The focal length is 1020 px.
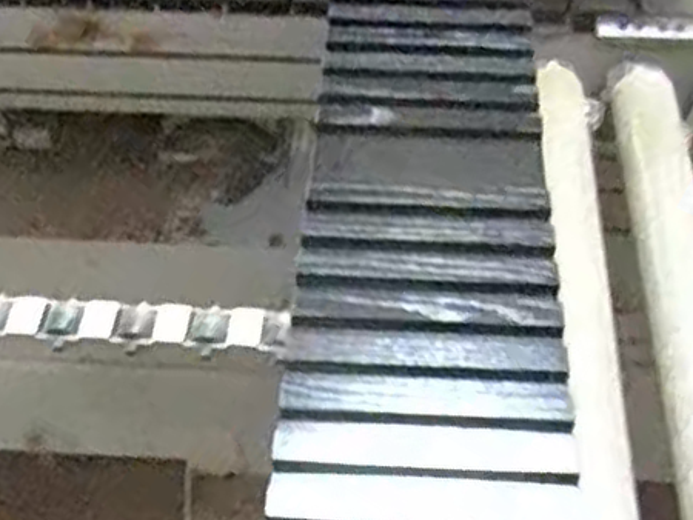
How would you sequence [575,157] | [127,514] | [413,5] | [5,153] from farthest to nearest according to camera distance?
[127,514] → [5,153] → [413,5] → [575,157]

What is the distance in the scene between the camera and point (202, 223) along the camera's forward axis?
1197 millimetres

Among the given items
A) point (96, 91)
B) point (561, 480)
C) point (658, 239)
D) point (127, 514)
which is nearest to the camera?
point (561, 480)

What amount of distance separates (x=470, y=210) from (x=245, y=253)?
0.493 metres

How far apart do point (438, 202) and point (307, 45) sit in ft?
1.132

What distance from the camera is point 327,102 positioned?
810mm

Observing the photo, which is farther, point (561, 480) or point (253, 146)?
point (253, 146)

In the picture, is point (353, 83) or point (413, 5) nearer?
point (353, 83)

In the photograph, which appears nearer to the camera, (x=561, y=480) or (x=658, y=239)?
(x=561, y=480)

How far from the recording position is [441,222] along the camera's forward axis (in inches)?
28.36

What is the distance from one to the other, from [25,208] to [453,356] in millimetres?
804

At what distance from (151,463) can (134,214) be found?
0.459 meters

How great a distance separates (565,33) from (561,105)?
0.135m

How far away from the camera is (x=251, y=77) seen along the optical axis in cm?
104.4

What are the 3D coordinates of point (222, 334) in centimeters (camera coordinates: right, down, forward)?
(-8.4, 5.1, 69.1)

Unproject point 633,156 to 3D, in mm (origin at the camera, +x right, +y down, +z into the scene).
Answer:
(227, -82, 810)

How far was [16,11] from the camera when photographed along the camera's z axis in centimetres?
101.8

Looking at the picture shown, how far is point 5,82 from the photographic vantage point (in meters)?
1.050

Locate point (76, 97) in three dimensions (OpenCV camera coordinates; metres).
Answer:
(-0.278, -0.167, 1.062)

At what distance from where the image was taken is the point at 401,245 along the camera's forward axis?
708mm

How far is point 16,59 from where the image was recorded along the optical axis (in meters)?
1.036

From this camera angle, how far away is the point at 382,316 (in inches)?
25.83

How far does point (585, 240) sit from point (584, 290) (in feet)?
0.181
